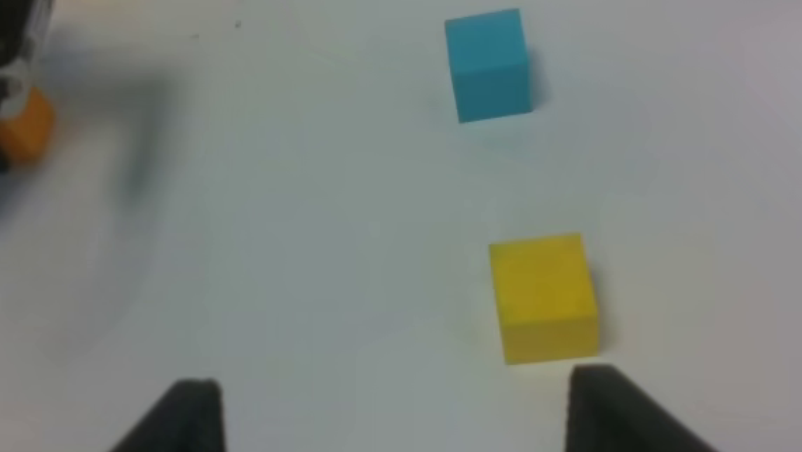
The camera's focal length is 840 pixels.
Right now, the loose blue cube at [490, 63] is 33.4cm from the gripper tips.
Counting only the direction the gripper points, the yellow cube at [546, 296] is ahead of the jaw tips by 21.4cm.
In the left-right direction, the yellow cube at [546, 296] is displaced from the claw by 7.7cm right.
